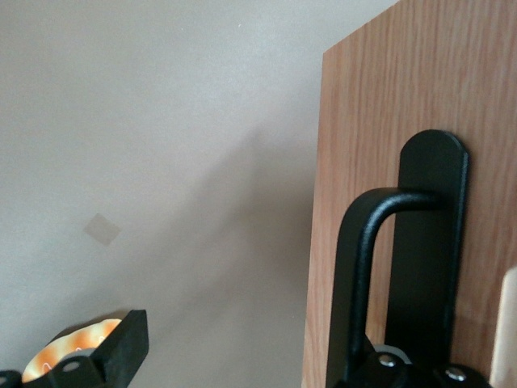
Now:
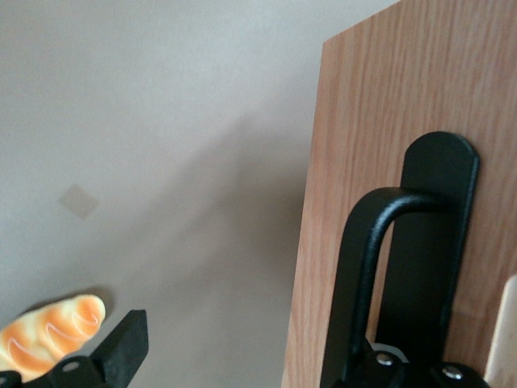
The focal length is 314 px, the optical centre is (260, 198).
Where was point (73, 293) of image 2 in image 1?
[101, 318]
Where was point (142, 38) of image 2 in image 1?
[154, 72]
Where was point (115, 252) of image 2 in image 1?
[138, 276]
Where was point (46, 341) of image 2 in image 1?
hidden
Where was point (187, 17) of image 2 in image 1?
[194, 49]
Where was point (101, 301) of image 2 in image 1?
hidden
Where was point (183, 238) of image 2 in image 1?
[202, 259]
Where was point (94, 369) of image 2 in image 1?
on the gripper
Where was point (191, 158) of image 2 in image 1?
[206, 181]
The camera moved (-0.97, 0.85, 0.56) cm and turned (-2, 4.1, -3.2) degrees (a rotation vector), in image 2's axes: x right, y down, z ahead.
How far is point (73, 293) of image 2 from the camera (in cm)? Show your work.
In image 1: (101, 318)
Lens distortion: small
Corrected for the turn = (101, 318) rotated by (2, -4.1, 3.2) degrees = (67, 300)
Disparity in y = 300 - 293 = 7 px, too small to triangulate
Estimated depth ≈ 32.1 cm
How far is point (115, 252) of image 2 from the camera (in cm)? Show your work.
In image 1: (138, 276)
Lens distortion: small
Corrected for the turn = (138, 276) rotated by (2, -4.1, 3.2) degrees = (108, 259)
Disparity in x = 108 - 115 = -7 px, too small to triangulate
Estimated depth ≈ 32.7 cm
